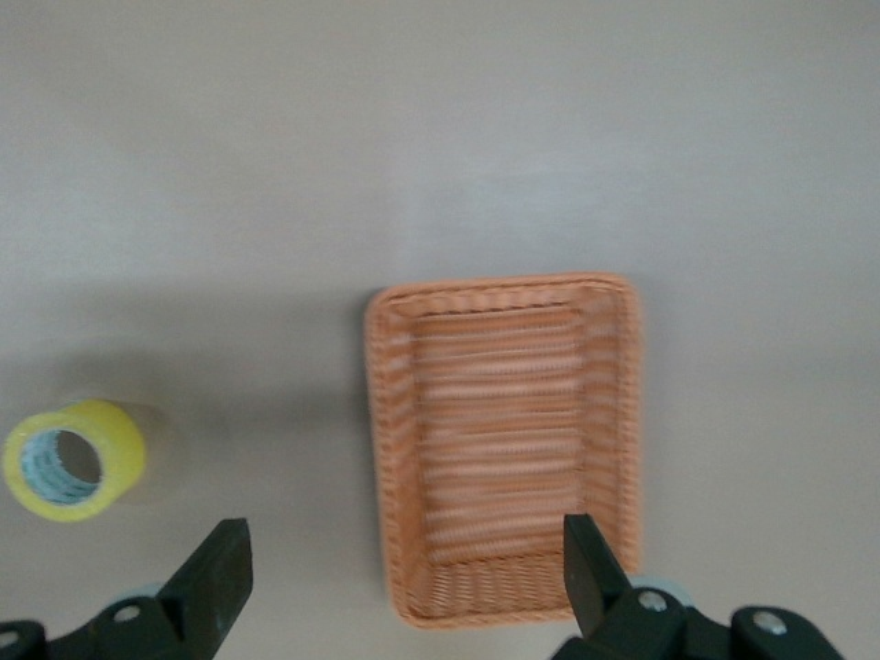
Query: Determine whether the basket at <502, 378> is wider than 52 centimeters. (Y/N)
Result: N
Query: How far apart are the basket at <502, 378> and the tape at <65, 488> in real space, point to point?
Result: About 46 centimeters
Query: What's the distance from my viewpoint to the basket at <502, 378>?
Result: About 54 centimeters
